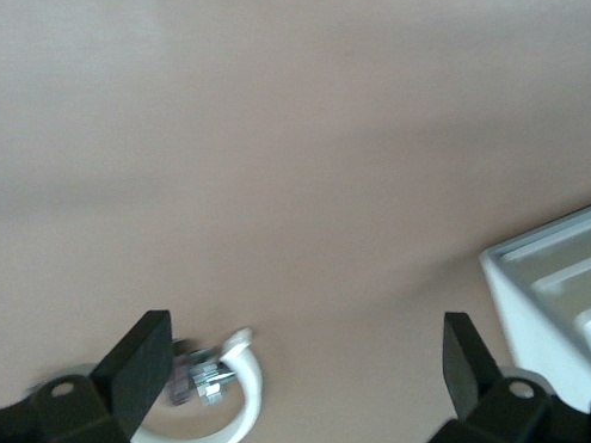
Tell me if the white C-shaped clip is further right than the fingers. -> no
Along the tool's pointing axis, how far past the tip is the white C-shaped clip? -> 30.7 cm ahead.
